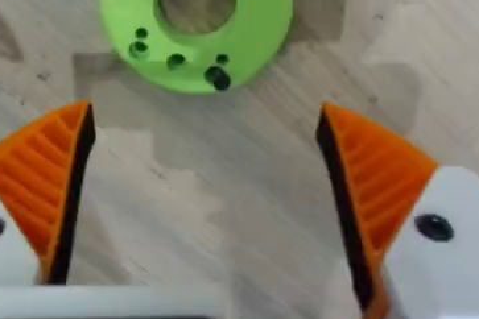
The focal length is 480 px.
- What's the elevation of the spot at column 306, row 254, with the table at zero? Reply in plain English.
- It's 0.0cm up.
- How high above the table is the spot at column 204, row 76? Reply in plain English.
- It's 1.8cm up.
